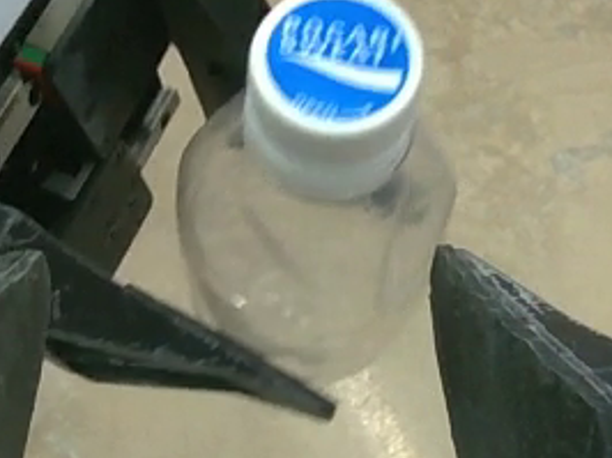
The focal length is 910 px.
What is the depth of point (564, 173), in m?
0.581
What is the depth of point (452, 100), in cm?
64.0
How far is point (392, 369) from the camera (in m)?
0.521
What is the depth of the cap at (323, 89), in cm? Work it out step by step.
Real size: about 2.8 cm
Opposite edges: (249, 82), (418, 100)
Size in pixels = sqrt((418 - 249)^2 + (100 - 82)^2) = 170 px
Distance = focal length * real size / size in pixels = 910 * 2.8 / 170 = 15.0 cm
